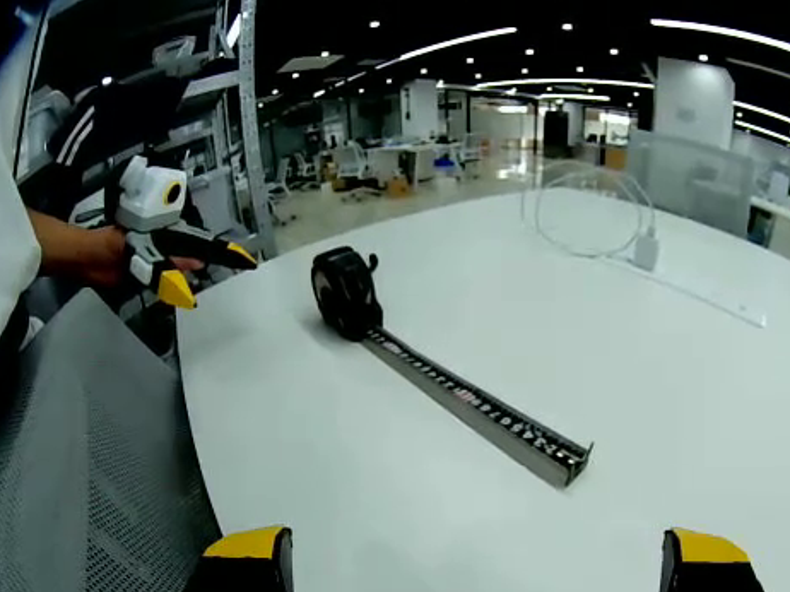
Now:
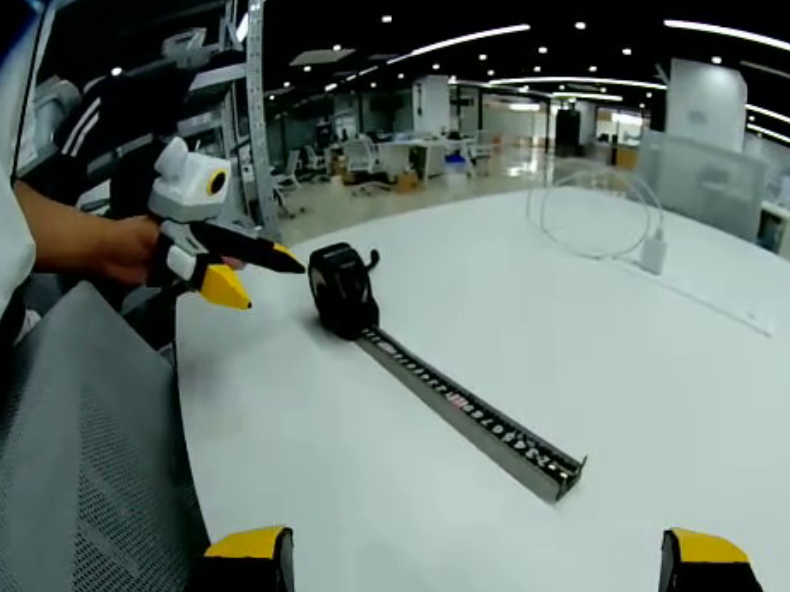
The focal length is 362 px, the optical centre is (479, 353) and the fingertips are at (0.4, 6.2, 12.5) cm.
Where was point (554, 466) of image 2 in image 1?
[562, 453]
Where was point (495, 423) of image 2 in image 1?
[502, 415]
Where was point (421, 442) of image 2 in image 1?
[425, 438]
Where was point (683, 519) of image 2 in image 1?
[682, 517]
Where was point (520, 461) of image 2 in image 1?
[529, 450]
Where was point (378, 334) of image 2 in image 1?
[383, 335]
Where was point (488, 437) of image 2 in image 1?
[497, 429]
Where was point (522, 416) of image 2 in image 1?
[527, 409]
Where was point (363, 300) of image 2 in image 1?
[367, 302]
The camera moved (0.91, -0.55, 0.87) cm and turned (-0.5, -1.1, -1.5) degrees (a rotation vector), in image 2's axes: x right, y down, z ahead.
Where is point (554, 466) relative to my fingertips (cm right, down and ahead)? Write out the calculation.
In image 1: (562, 453)
Lens distortion: small
With the camera's turn undone = (562, 453) rotated by (0.5, 1.1, 1.5) degrees = (567, 452)
Shift in y = 452 - 466 = -14 px
Pixels from centre = 452 - 353 = 99 px
Depth = (focal length · move down - pixels from centre · move ahead) / shift = (362 · (-0.55) - 99 · 0.87) / (-14) = (-199.1 - 86.13) / (-14) = -285.23 / (-14) = 20.4 cm
Right of the camera ≈ 4.5 cm
Down from the camera ≈ 6.6 cm
From the fingertips = (right, down, depth) - fingertips = (4.5, 6.6, 20.4) - (0.4, 6.2, 12.5) = (4.1, 0.4, 7.9) cm
Is that point where the fingertips would close? no
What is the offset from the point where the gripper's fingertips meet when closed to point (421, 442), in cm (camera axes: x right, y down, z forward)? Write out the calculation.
In image 1: (425, 438)
Lens distortion: small
With the camera's turn undone = (425, 438) rotated by (0.5, 1.1, 1.5) degrees = (430, 433)
Shift in x = 430 - 421 = 9 px, too small to triangulate
Estimated depth ≈ 23.8 cm
Right of the camera ≈ -3.9 cm
Down from the camera ≈ 6.0 cm
From the fingertips = (right, down, depth) - fingertips = (-3.9, 6.0, 23.8) - (0.4, 6.2, 12.5) = (-4.3, -0.2, 11.3) cm
Is that point where the fingertips would close? no
